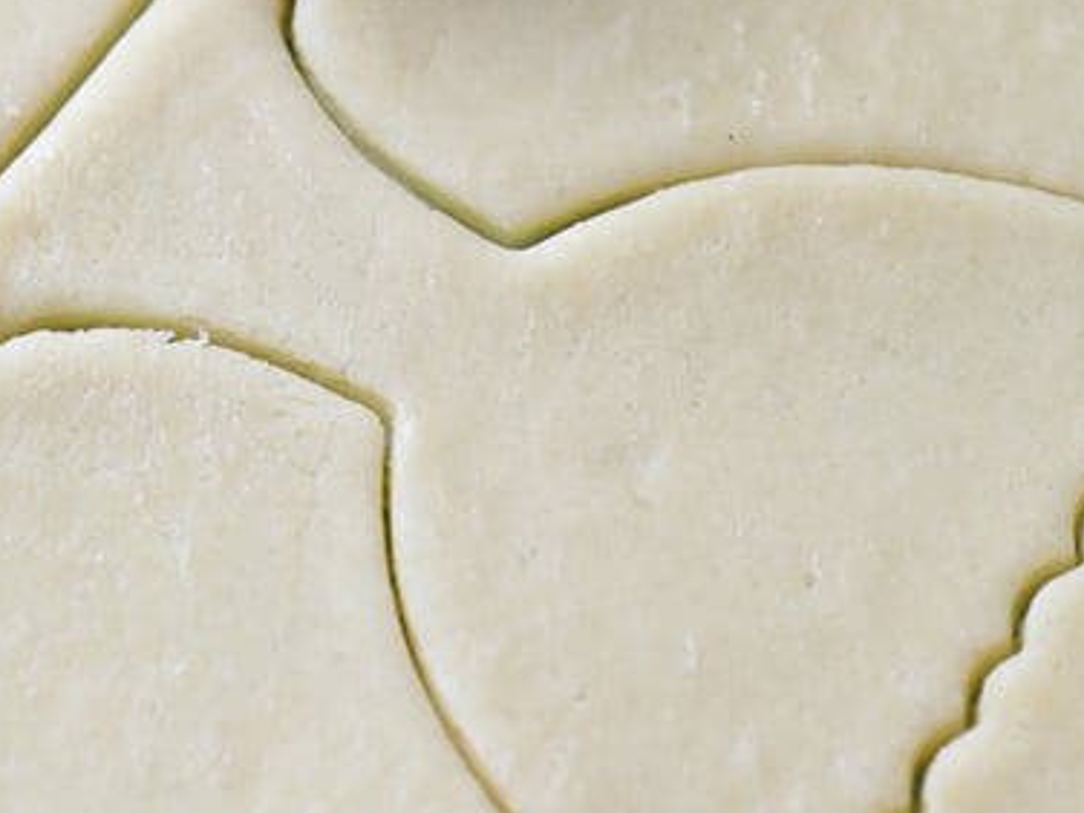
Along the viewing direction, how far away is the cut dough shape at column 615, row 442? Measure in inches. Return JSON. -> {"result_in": 14.9}
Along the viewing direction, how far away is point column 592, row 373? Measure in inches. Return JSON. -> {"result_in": 15.0}
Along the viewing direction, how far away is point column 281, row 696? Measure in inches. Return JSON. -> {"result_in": 14.5}
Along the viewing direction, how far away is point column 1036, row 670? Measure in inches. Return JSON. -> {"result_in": 14.6}
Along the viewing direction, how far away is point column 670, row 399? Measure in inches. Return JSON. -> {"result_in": 15.0}
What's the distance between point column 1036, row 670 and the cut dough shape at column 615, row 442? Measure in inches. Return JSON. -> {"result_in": 1.4}
